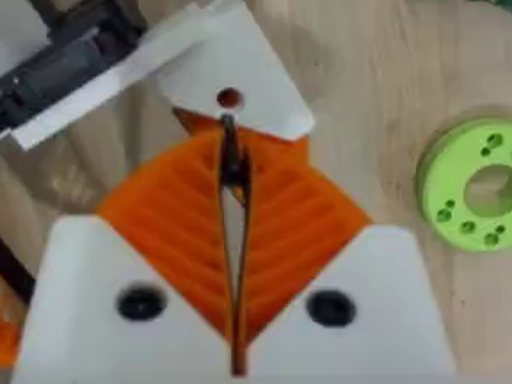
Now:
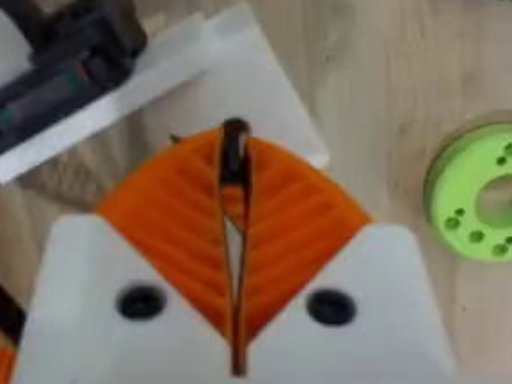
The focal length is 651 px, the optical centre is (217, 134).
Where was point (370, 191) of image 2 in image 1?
[365, 186]
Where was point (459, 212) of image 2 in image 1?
[449, 203]
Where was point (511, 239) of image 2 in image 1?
[501, 228]
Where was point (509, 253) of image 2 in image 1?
[500, 242]
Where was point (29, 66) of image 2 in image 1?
[46, 43]
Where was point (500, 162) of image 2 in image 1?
[484, 153]
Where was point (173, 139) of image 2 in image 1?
[174, 110]
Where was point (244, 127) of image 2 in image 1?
[236, 93]
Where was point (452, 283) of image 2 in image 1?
[449, 277]
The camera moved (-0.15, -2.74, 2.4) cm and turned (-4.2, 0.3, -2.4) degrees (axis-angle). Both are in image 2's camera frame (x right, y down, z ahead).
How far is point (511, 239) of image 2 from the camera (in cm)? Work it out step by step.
Same point in image 1: (501, 228)
Lens distortion: small
Corrected for the turn = (501, 228) rotated by (4.2, -0.3, 2.4) degrees = (491, 191)
Parallax in y = 191 - 239 = -48 px
Pixels from centre = 191 - 134 = 57 px
Depth = (focal length * move down - pixels from centre * move ahead) / parallax = (651 * (-2.74) - 57 * 2.4) / (-48) = (-1783.74 - 136.8) / (-48) = -1920.54 / (-48) = 40.0 cm
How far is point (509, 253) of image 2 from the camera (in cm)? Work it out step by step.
Same point in image 1: (500, 242)
Lens distortion: small
Corrected for the turn = (500, 242) rotated by (4.2, -0.3, 2.4) degrees = (489, 205)
Parallax in y = 205 - 253 = -48 px
Pixels from centre = 205 - 134 = 71 px
Depth = (focal length * move down - pixels from centre * move ahead) / parallax = (651 * (-2.74) - 71 * 2.4) / (-48) = (-1783.74 - 170.4) / (-48) = -1954.14 / (-48) = 40.7 cm
